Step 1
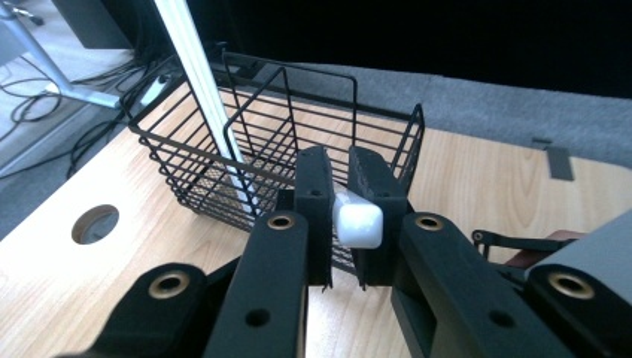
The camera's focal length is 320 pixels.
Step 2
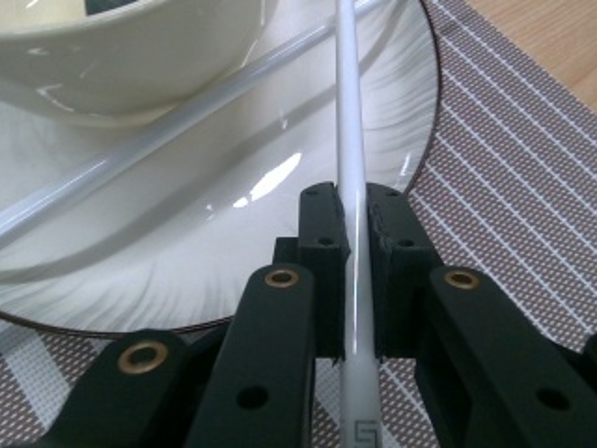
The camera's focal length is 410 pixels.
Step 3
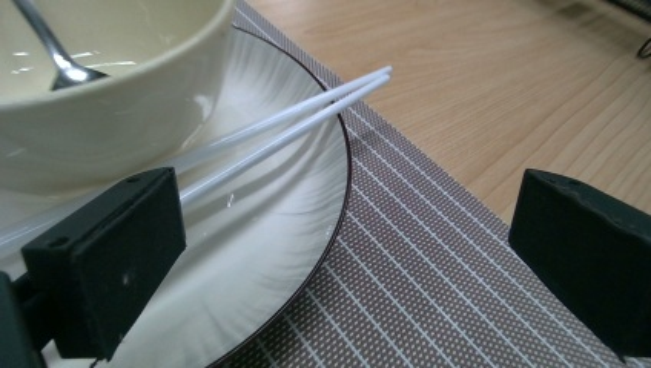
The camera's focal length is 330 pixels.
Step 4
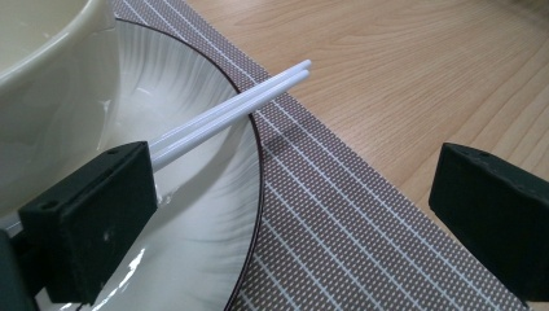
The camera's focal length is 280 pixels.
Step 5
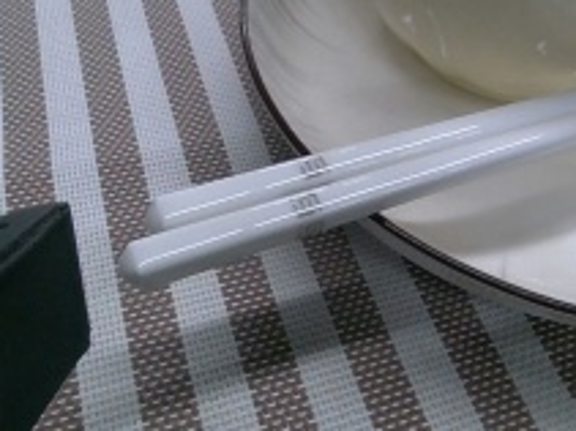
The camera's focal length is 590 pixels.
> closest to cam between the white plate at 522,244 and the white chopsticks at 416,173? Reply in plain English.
It's the white chopsticks.
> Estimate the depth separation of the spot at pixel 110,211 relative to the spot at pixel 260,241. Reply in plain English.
Roughly 5 centimeters.
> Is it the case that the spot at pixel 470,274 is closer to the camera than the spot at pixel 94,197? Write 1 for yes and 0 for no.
1
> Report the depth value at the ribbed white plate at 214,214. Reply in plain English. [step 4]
11 centimeters.
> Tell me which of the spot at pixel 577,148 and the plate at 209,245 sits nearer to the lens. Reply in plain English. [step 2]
Should be the plate at 209,245.
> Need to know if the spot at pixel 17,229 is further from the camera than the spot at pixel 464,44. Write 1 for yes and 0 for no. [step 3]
0
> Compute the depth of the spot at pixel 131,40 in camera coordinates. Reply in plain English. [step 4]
14 centimeters or so.
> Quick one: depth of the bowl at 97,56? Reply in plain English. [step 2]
9 centimeters, roughly.
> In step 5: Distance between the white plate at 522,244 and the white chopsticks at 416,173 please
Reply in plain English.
Somewhere around 4 centimeters.
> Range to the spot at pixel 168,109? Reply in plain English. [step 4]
It's about 14 centimeters away.
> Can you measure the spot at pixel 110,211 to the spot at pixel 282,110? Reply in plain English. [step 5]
5 centimeters or so.
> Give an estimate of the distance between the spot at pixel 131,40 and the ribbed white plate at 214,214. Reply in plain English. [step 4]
My estimate is 10 centimeters.
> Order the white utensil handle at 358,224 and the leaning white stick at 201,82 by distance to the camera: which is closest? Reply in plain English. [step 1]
Going with the white utensil handle.
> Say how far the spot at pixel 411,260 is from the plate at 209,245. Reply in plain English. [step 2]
Somewhere around 8 centimeters.
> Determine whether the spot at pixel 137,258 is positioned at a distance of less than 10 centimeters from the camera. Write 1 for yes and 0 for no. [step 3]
1
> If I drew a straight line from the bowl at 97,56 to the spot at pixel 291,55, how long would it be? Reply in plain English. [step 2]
Around 9 centimeters, point to point.
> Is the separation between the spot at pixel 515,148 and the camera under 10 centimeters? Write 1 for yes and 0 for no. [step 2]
0
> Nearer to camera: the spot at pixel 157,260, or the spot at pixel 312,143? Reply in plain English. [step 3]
It's the spot at pixel 157,260.
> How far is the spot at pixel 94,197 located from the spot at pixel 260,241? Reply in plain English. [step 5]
Roughly 7 centimeters in a straight line.
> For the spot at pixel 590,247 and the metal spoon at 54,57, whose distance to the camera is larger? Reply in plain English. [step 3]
My answer is the metal spoon at 54,57.
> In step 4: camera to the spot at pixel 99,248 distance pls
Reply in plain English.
The spot at pixel 99,248 sits about 6 centimeters away.
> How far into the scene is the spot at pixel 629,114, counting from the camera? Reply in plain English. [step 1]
About 120 centimeters from the camera.
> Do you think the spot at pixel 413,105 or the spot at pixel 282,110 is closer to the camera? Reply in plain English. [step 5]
The spot at pixel 282,110 is the nearer one.
